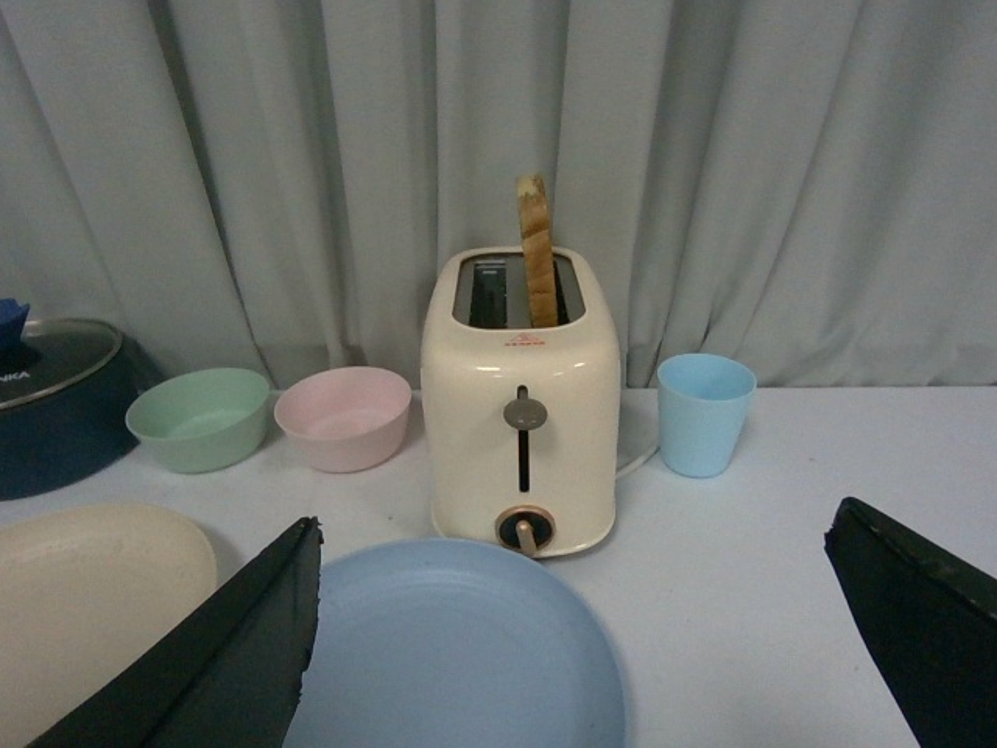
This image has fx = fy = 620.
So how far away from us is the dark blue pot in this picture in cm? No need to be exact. 49 cm, roughly.
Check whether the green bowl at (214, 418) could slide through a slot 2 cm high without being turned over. No.
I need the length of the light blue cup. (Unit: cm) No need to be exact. Looks like 10 cm.
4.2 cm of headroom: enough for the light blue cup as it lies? No.
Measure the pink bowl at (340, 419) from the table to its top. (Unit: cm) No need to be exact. Its top is 5 cm up.
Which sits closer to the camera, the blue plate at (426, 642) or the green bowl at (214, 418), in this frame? Looks like the blue plate.
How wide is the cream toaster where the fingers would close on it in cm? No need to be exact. Around 12 cm, I'd say.
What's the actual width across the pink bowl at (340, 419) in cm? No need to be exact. The pink bowl at (340, 419): about 11 cm.
